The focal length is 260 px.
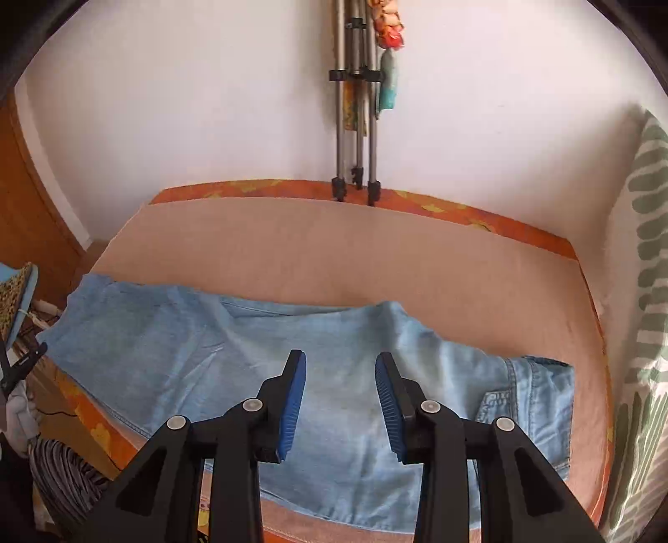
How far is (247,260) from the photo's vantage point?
1.308 feet

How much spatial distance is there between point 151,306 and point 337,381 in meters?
0.318

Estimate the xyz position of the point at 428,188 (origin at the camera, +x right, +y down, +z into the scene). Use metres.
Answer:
(0.193, -0.215, 0.494)

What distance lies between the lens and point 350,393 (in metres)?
0.252

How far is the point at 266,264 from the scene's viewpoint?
0.390m

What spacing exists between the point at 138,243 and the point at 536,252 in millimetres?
867

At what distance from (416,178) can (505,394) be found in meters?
0.437

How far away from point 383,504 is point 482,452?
18.9 cm

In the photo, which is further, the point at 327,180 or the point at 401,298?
the point at 327,180

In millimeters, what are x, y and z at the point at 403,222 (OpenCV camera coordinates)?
(115, -118, 433)

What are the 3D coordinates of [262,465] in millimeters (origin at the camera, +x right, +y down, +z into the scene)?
(-74, 175, 204)

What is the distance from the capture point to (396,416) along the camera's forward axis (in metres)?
0.078

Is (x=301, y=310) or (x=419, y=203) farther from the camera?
(x=419, y=203)

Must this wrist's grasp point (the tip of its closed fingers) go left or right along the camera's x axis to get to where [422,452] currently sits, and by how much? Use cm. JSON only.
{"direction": "right", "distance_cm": 2.5}

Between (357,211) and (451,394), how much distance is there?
344mm

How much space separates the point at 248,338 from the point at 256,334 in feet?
0.039

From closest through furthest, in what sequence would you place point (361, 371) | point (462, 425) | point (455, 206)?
point (462, 425) < point (361, 371) < point (455, 206)

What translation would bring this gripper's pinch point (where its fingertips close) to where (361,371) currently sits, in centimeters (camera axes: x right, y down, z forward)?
(2.5, 5.1, 13.7)

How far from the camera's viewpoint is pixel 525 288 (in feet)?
1.095

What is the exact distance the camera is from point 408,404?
7.8 centimetres

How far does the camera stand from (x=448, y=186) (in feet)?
1.566

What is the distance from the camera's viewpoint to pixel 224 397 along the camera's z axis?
252 millimetres

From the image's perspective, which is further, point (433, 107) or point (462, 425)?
point (433, 107)

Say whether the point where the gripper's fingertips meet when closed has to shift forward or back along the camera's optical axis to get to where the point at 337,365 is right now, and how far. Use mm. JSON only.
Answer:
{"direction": "forward", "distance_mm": 143}

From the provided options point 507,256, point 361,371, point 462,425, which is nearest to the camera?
point 462,425

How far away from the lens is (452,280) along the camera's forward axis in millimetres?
351

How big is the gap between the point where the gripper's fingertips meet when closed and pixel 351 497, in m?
0.169
